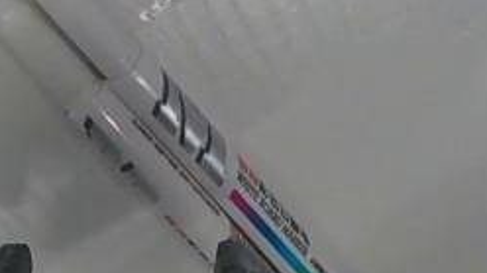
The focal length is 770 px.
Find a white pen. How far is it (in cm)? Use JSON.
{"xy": [97, 32], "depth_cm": 14.5}
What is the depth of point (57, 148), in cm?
15.8
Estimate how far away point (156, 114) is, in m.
0.152
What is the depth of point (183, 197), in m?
0.163
